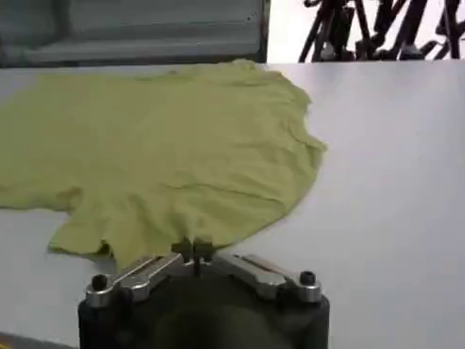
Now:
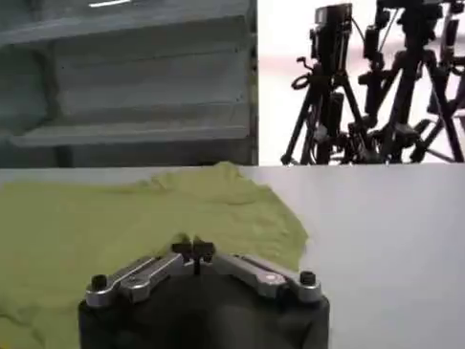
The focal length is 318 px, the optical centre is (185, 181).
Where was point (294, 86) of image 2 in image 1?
[307, 3]
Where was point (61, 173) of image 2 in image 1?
[91, 70]
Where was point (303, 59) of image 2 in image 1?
out of view
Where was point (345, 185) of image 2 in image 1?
[345, 74]
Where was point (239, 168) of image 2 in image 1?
[254, 64]
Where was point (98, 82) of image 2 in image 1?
out of view
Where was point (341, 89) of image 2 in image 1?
[353, 4]
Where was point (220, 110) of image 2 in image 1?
[231, 28]
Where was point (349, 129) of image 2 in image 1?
[356, 47]
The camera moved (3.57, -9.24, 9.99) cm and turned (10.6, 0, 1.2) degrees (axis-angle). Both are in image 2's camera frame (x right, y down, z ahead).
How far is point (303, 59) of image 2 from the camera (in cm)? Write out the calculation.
In image 1: out of view, so can't triangulate
Estimated depth ≈ 109.4 cm
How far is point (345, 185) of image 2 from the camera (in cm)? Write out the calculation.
In image 1: (345, 74)
Lens distortion: small
With the camera's turn undone = (345, 74) rotated by (-10.6, 0, -1.2) degrees = (336, 133)
Shift in y = 133 - 185 = -52 px
Pixels from centre = 133 - 181 = -48 px
Depth = (focal length · move down - pixels from centre · move ahead) / shift = (318 · (-9.24) - (-48) · 9.99) / (-52) = (-2938.32 - (-479.52)) / (-52) = -2458.8 / (-52) = 47.3 cm
